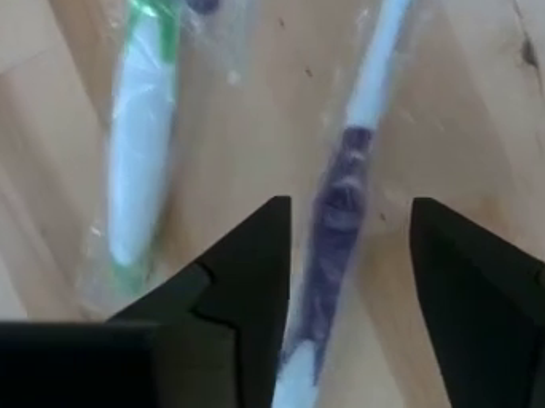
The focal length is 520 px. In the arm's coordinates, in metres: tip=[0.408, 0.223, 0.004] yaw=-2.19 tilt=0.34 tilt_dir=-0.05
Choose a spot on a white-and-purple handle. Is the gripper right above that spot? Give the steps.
White-and-purple handle: pixel (354, 144)
Going straight down, the gripper lands at: (357, 207)
Gap right in the image ≈ 0.000 m
Gap up in the image ≈ 0.014 m
Image right, in the arm's axes = (cos(yaw), sin(yaw)) = (cos(-2.19), sin(-2.19)) = (-0.580, -0.814)
Image up, in the arm's axes = (-sin(yaw), cos(yaw)) = (0.814, -0.580)
Move = gap right * image right + gap up * image up = 0.000 * (-0.580, -0.814) + 0.014 * (0.814, -0.580) = (0.011, -0.008) m
Target = tip + move = (0.408, 0.223) + (0.011, -0.008) = (0.419, 0.215) m
Length of the move = sqrt(0.011^2 + (-0.008)^2) = 0.014 m
Lined up (within 0.02 m)? 0.014 < 0.02, so yes
